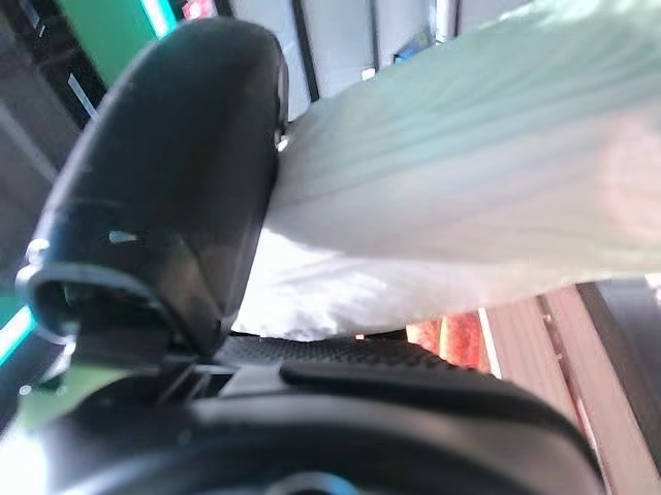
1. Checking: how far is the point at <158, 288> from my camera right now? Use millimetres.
49 millimetres
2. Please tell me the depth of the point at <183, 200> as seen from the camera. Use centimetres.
5.4 centimetres
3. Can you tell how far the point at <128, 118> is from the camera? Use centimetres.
5.7 centimetres
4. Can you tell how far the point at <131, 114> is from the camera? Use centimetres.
5.8 centimetres
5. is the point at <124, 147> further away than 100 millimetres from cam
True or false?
False
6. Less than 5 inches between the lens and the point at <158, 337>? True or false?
True
